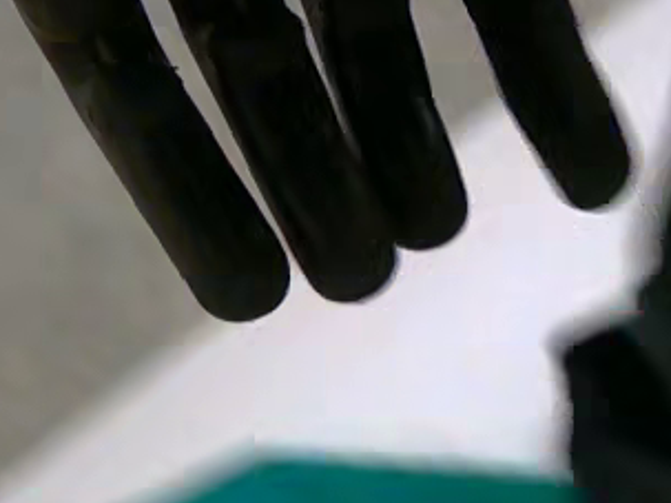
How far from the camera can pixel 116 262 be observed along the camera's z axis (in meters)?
0.61

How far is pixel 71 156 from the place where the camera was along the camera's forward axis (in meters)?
0.59

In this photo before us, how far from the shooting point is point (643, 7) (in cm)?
69.0

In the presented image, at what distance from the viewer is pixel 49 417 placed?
62.4 cm

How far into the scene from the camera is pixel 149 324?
0.62 meters

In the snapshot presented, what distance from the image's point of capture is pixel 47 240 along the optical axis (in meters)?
0.60

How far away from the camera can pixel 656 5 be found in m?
0.69
